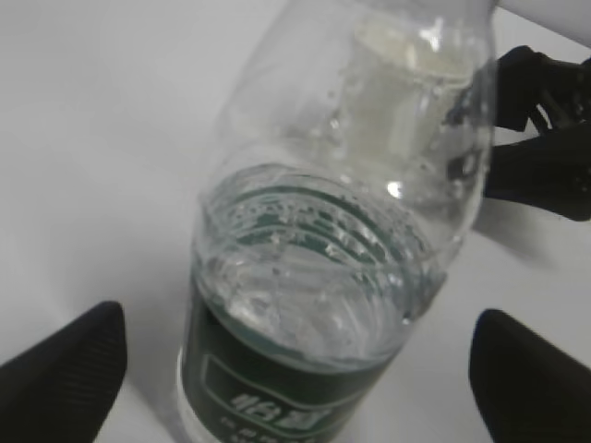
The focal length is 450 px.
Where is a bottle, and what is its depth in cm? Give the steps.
Location: (370, 184)
Endpoints: (198, 201), (462, 237)
Span in pixels = √((462 - 198)² + (237 - 201)²) = 266 px
True span ≈ 14.6 cm
Depth = focal length · true span / span in pixels = 450 · 14.6 / 266 = 24.7 cm
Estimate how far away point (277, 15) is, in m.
0.453
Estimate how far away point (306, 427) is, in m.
0.111
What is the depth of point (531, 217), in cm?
28.6
